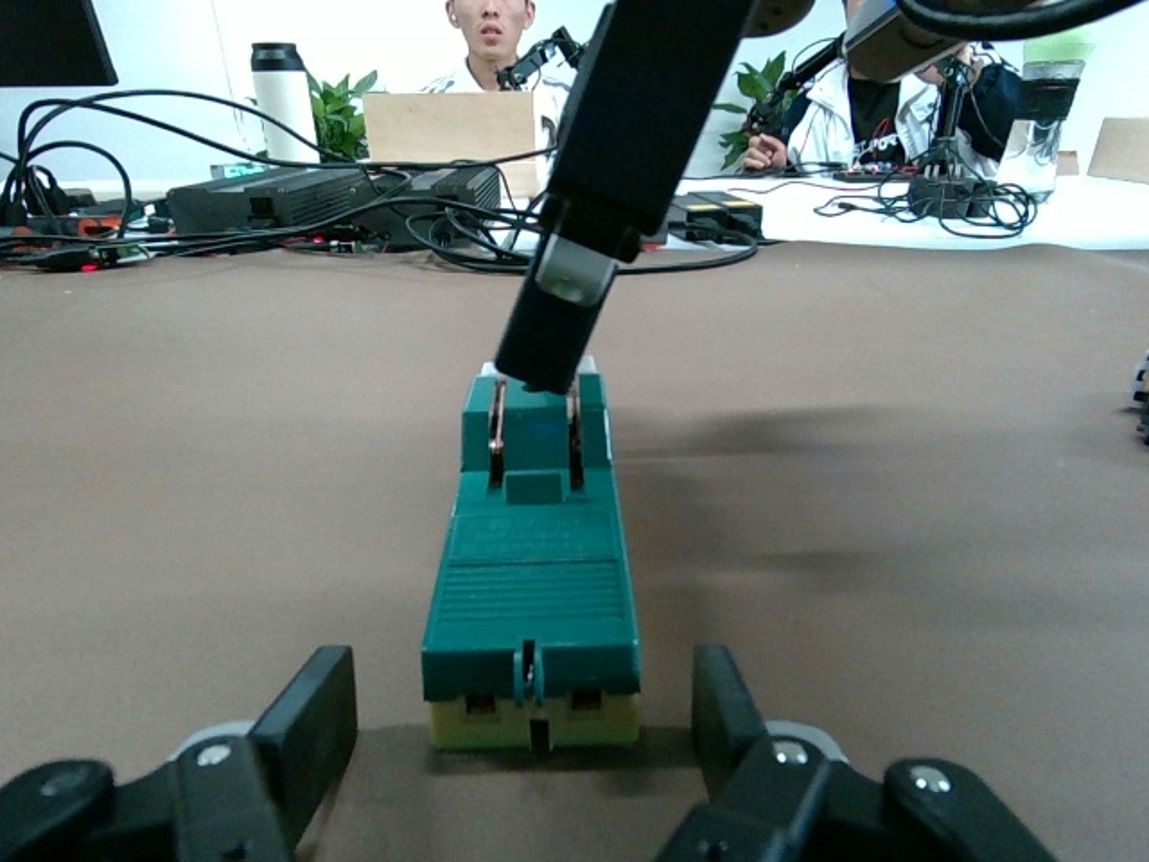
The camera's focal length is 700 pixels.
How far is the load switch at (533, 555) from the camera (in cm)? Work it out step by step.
Actual size ≈ 4.3 cm
Endpoints: (440, 561), (626, 551)
Size in pixels = √((626 − 440)² + (561 − 551)²) = 186 px
Depth = focal length × actual size / size in pixels = 700 × 4.3 / 186 = 16.2 cm
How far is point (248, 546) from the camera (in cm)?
21.9
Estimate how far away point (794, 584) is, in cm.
19.9
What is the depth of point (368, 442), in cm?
28.6
